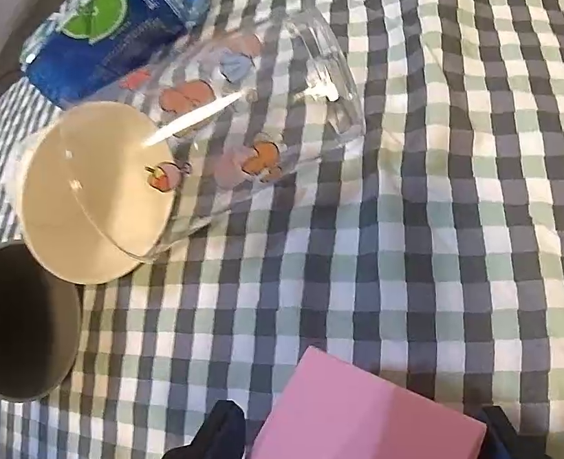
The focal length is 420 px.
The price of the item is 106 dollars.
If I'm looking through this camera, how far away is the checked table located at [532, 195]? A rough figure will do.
approximately 5 in
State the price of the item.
The price of the item is 106 dollars.
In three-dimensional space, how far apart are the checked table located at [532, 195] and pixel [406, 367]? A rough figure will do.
approximately 3 in
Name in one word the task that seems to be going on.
Grasping
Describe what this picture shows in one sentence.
A gripper holds a pink block-shaped object above a checked cloth where a clear patterned cup, a cream-colored cup or bowl, a dark round container and a blue package are lying.
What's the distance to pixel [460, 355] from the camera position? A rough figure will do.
approximately 5 in
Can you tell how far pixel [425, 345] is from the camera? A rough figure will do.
approximately 5 in
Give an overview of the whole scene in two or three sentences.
A surface covered with a green, grey and white checked cloth fills most of the view. A clear cup with colorful cartoon-like prints lies on its side near the upper left, close to a cream-colored round container, a dark one and a blue package with a lime picture. At the bottom, dark gripper fingers are on either side of a pink block-shaped object.
